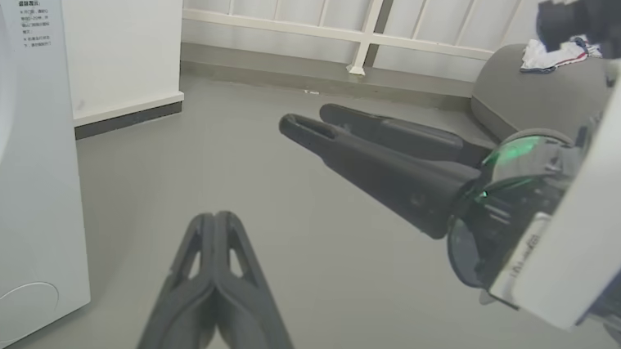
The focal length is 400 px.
farther one between the spot at pixel 139,181 and the spot at pixel 133,120	the spot at pixel 133,120
viewer distance to the spot at pixel 222,6	1859 mm
the spot at pixel 196,164 camera distance	1134 mm
estimated depth of the spot at pixel 204,187	1052 mm
